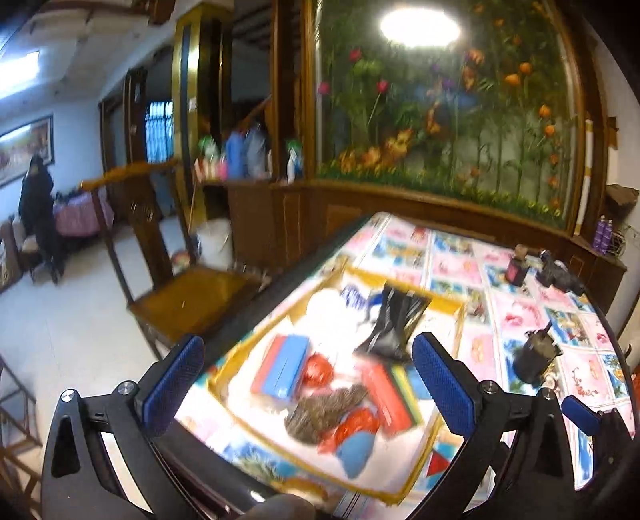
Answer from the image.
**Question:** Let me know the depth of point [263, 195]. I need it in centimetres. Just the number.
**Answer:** 159.1

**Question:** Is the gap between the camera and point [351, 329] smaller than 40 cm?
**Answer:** Yep

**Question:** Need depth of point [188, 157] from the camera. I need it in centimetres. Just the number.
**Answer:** 192.0

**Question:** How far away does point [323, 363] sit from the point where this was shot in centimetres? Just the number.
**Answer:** 25.7

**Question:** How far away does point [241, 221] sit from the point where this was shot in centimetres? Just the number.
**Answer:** 177.6

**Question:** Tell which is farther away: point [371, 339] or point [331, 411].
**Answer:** point [371, 339]

